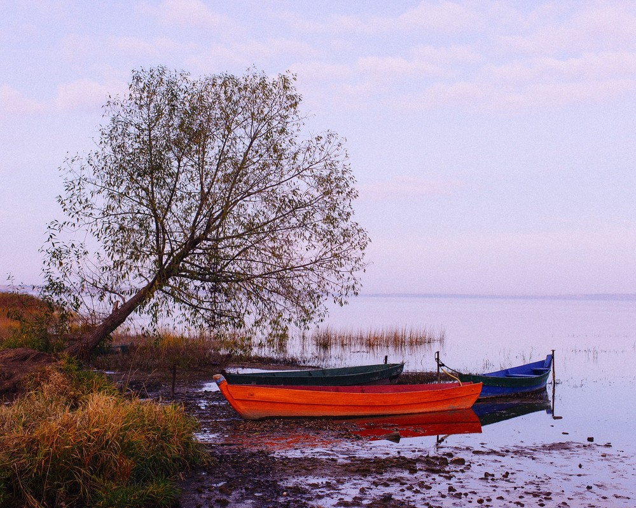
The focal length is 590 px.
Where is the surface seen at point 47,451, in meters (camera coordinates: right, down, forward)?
(-3.27, 2.40, 7.16)

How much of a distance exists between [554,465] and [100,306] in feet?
38.1

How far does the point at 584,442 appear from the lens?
531 inches

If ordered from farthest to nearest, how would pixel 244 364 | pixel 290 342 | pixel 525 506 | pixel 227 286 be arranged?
pixel 290 342, pixel 244 364, pixel 227 286, pixel 525 506

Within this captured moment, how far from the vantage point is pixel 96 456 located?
7.48 metres

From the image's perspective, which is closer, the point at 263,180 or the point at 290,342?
the point at 263,180

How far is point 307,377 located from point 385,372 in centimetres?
314

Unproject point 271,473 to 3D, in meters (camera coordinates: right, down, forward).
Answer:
(-0.73, 3.44, 9.26)

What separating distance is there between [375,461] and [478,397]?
907 centimetres

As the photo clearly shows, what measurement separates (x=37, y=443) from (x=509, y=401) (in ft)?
50.4

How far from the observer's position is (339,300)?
49.7ft

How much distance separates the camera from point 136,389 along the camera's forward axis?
1680 cm

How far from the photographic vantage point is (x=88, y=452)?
24.1 feet

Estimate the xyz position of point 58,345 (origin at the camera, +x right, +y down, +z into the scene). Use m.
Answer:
(-6.86, 2.42, 15.68)

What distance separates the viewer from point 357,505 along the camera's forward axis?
7.93m

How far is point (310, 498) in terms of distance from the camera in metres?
8.12

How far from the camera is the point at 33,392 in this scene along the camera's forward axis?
9.48 metres

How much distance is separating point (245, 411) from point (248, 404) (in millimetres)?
200

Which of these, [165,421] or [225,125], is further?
[225,125]

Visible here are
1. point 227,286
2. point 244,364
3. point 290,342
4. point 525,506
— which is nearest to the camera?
point 525,506

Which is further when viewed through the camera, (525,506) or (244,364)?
(244,364)

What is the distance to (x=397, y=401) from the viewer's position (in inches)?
600

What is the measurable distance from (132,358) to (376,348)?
49.3 feet
